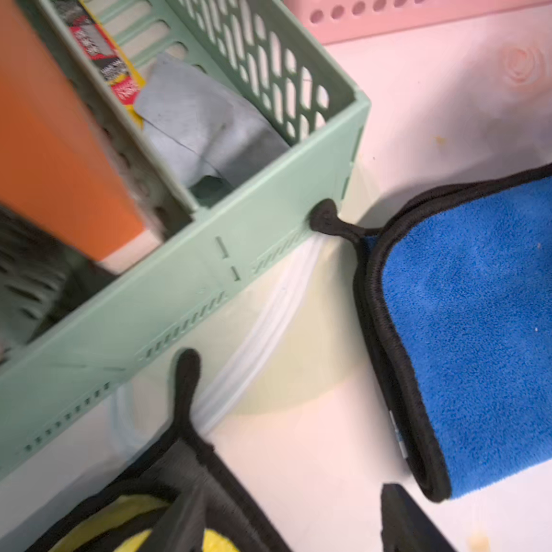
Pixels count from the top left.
- Where is the pink perforated plastic basket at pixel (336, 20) left-right relative to the gripper fingers, and how far?
- right by 2.8 centimeters
- please estimate depth for the pink perforated plastic basket
- 21.1 centimeters
- To line the tool tip up with the pink perforated plastic basket, do you move up or down in the image?
- up
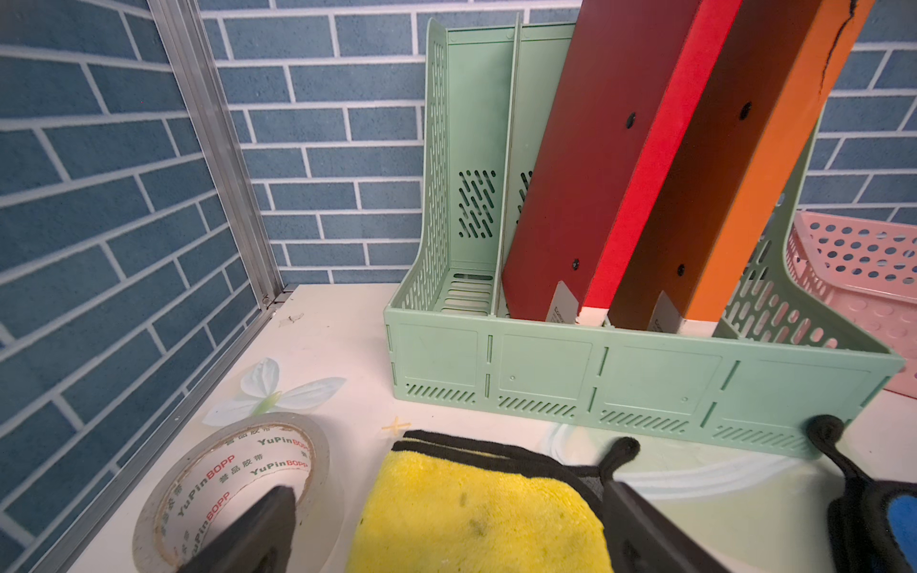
- Where is the tape roll left-right relative to the gripper fingers, and how far?
- left by 12.9 centimeters
- please estimate depth for the tape roll
- 22.5 centimeters
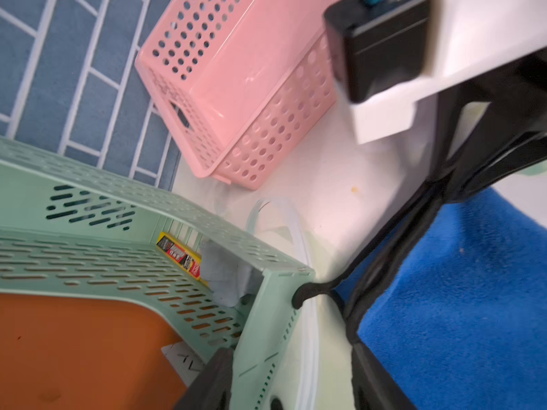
- Where is the pink perforated plastic basket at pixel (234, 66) left-right relative to the gripper fingers, and how far?
- left by 8.7 centimeters
- please estimate depth for the pink perforated plastic basket
- 33.7 centimeters
